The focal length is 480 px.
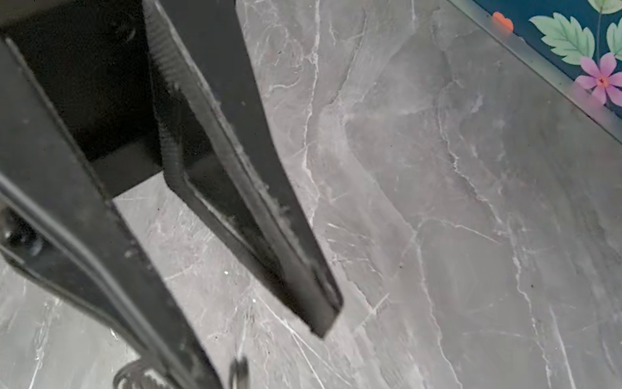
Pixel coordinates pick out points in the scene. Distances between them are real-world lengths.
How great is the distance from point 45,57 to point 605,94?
60.7 cm

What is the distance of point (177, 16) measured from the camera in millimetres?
104

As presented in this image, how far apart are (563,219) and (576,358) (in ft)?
0.40

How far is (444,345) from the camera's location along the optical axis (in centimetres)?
45.5

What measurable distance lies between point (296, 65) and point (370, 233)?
8.80 inches

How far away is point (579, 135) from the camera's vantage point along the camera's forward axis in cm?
54.4

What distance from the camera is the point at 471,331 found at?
1.512ft

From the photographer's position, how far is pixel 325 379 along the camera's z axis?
1.454ft

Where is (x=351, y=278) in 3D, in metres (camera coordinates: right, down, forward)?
(0.036, 0.076, 0.482)

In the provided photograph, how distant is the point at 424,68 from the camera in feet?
1.93

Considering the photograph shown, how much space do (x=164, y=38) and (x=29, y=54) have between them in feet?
0.10

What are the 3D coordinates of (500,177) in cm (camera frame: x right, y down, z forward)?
(18.7, -1.8, 52.5)

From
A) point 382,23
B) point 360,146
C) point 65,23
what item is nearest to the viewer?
point 65,23

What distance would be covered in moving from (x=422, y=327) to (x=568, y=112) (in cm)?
27.7

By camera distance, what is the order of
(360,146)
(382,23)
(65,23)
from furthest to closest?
(382,23)
(360,146)
(65,23)

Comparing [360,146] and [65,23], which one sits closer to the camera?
[65,23]

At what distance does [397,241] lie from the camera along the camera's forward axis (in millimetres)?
498

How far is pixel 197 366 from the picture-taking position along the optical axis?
8.4 centimetres

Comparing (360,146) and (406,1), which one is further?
(406,1)

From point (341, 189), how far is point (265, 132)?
1.386 feet

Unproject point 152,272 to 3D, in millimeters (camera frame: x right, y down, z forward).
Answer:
(-29, 13, 84)

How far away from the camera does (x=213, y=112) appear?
0.10 meters
